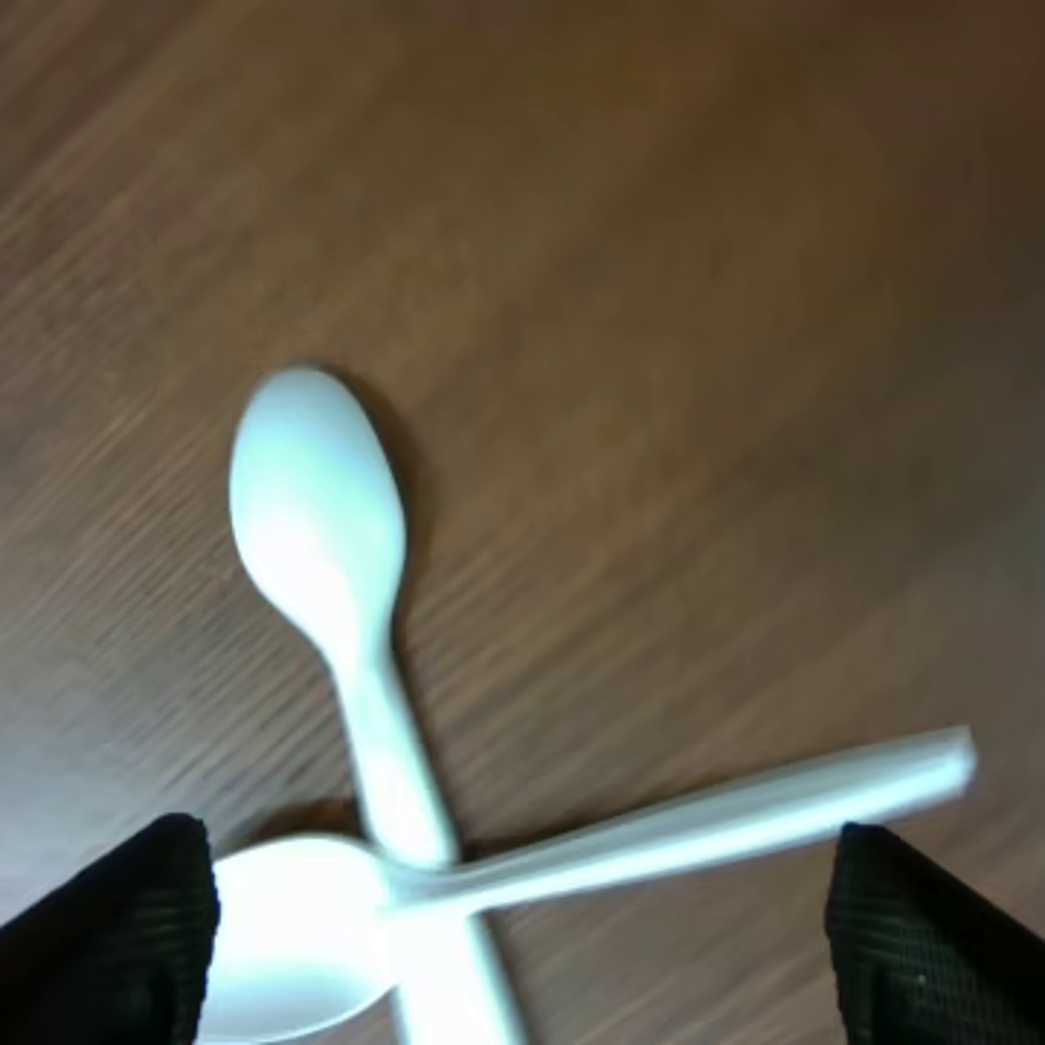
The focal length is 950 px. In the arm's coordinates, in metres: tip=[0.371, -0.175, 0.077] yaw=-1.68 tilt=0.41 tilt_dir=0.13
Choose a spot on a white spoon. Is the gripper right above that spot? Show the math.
White spoon: pixel (326, 904)
Going straight down, the gripper lands at: (567, 687)
Offset right in the image ≈ -0.047 m
Offset up in the image ≈ -0.044 m
Image right, in the arm's axes = (cos(yaw), sin(yaw)) = (cos(-1.68), sin(-1.68)) = (-0.109, -0.994)
Image up, in the arm's axes = (-sin(yaw), cos(yaw)) = (0.994, -0.109)
Move = offset right × image right + offset up × image up = -0.047 × (-0.109, -0.994) + (-0.044) × (0.994, -0.109) = (-0.039, 0.052) m
New position = tip + move = (0.371, -0.175) + (-0.039, 0.052) = (0.332, -0.123) m
Distance to move = √((-0.039)² + 0.052²) = 0.065 m
Lined up (within 0.02 m)? 0.065 ≥ 0.02, so no
